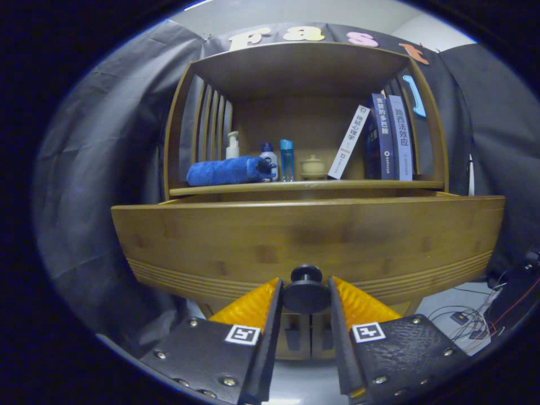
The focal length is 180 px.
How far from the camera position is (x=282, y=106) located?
63.2 centimetres

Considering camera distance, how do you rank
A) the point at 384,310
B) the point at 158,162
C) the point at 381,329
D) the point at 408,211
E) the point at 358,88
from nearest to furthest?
1. the point at 381,329
2. the point at 384,310
3. the point at 408,211
4. the point at 358,88
5. the point at 158,162

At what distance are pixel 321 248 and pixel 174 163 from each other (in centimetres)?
36.5

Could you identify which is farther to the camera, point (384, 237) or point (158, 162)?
point (158, 162)

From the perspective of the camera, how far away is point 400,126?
1.060 feet

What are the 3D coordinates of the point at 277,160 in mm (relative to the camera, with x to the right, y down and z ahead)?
(23, -172, 648)

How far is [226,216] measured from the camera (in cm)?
15.4

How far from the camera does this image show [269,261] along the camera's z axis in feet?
0.506

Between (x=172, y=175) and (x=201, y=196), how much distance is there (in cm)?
8.9

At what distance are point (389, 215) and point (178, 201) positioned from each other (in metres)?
0.336

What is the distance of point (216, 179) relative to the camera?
37.2 cm

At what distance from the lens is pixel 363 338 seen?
5.1 centimetres

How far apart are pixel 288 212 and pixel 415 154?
399mm

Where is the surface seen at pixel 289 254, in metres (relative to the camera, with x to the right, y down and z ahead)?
(0.015, 0.050, 0.150)

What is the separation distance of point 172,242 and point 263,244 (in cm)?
10.2

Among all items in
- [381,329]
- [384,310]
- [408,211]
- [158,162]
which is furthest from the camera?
[158,162]

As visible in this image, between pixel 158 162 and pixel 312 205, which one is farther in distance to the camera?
pixel 158 162

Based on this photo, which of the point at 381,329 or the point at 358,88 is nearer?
the point at 381,329

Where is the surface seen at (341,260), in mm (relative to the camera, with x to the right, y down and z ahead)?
(59, 58, 142)

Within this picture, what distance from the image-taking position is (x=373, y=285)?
0.139 metres

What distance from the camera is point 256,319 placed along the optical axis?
8.7 cm

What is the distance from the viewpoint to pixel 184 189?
0.339m

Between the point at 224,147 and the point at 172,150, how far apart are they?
280mm
